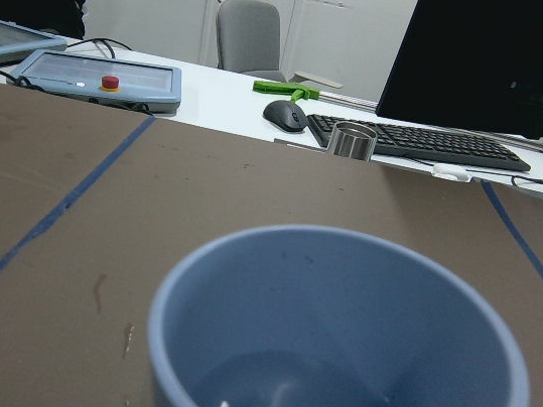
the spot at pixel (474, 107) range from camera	62.7 centimeters
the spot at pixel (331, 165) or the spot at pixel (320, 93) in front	the spot at pixel (331, 165)
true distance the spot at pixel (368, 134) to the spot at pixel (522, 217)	20.0 centimeters
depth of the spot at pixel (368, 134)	60.2 centimeters
